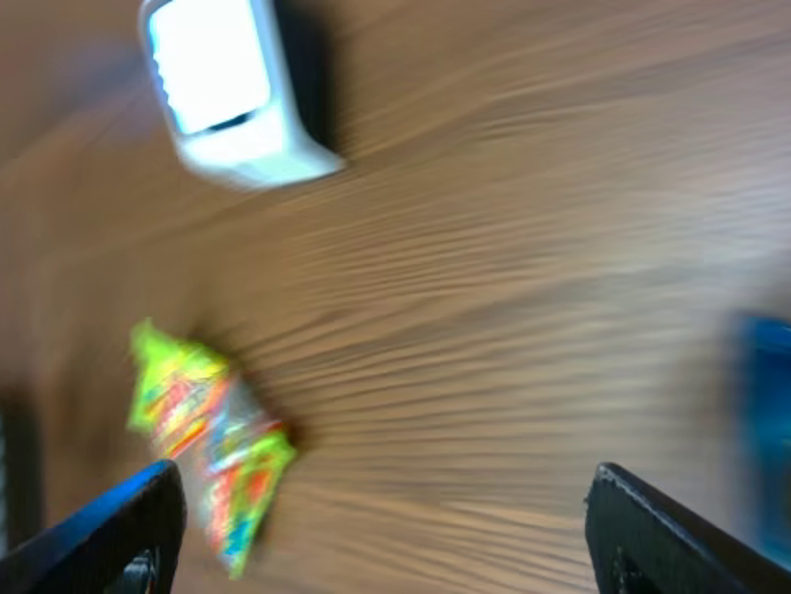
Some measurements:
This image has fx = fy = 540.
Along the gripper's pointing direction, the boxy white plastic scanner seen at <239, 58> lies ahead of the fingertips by 0.257 metres.
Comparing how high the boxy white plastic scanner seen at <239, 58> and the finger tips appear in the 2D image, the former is higher.
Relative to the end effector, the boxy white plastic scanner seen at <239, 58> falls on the left.
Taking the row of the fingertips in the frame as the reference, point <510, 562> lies below it.
